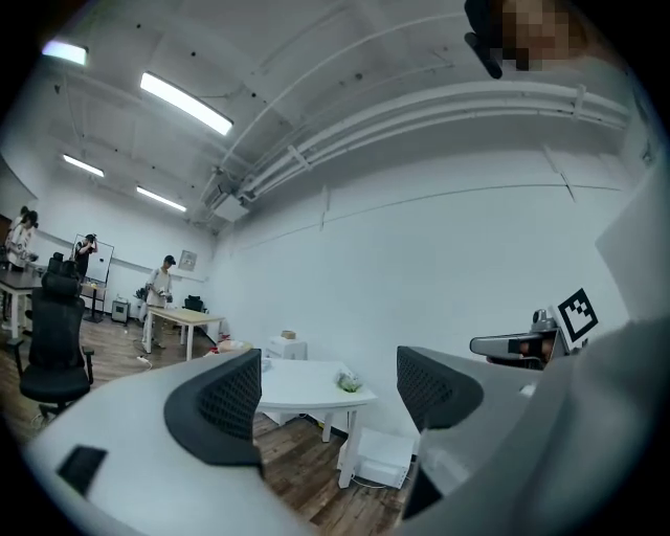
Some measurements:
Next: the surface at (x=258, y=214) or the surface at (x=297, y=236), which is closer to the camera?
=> the surface at (x=297, y=236)
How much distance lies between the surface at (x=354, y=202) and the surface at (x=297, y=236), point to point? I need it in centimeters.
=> 86 centimeters
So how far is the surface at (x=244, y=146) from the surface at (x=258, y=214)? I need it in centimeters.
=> 137 centimeters
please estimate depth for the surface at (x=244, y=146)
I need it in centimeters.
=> 217 centimeters
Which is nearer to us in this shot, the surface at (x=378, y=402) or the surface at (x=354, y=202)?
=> the surface at (x=378, y=402)
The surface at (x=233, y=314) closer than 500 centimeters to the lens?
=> yep
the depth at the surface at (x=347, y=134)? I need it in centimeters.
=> 137 centimeters
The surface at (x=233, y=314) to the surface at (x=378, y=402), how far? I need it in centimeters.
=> 278 centimeters
